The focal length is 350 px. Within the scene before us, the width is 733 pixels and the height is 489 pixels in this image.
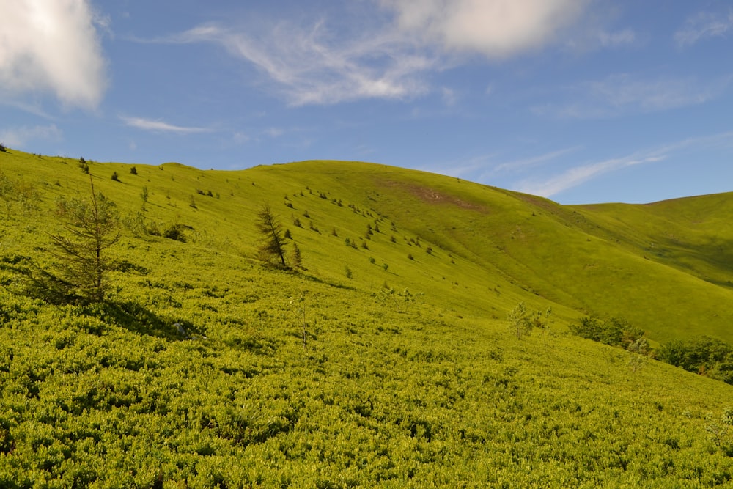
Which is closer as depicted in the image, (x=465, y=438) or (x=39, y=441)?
(x=39, y=441)

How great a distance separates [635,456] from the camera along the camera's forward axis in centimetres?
1495

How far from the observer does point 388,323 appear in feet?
96.7

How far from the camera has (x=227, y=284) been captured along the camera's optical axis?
2788 centimetres

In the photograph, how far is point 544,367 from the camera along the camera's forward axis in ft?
85.2

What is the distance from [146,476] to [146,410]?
3174mm

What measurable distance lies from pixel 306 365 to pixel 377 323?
36.3 ft

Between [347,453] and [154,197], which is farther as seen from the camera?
[154,197]

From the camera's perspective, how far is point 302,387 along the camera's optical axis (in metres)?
16.1

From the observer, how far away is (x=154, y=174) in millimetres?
78000

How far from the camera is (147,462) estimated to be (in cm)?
973

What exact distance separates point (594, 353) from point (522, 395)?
940 inches

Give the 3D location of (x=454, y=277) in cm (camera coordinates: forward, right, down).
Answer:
(7812, 1973, 737)

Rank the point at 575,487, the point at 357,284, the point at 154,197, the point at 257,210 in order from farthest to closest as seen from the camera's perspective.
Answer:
the point at 257,210 > the point at 154,197 > the point at 357,284 > the point at 575,487

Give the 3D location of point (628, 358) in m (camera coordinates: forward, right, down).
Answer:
(36.22, 27.14, 11.77)

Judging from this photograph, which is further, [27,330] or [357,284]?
[357,284]

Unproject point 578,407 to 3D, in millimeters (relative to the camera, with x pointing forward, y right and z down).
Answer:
(19297, 11710, 8980)

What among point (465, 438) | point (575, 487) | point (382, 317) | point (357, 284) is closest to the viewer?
point (575, 487)

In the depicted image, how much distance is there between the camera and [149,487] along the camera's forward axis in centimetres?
902

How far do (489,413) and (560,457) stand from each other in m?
3.49

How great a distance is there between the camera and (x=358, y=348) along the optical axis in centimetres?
2255

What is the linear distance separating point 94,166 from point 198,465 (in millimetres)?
76281

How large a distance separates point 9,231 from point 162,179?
53382 mm
